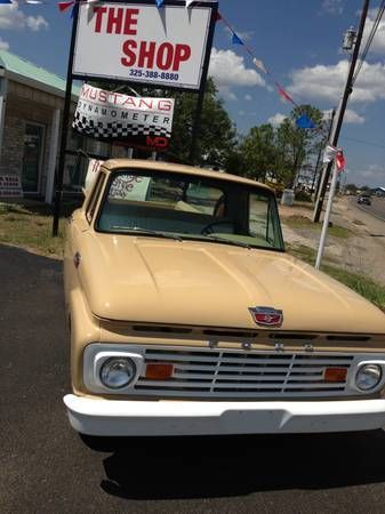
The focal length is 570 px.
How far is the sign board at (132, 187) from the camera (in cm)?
449.6
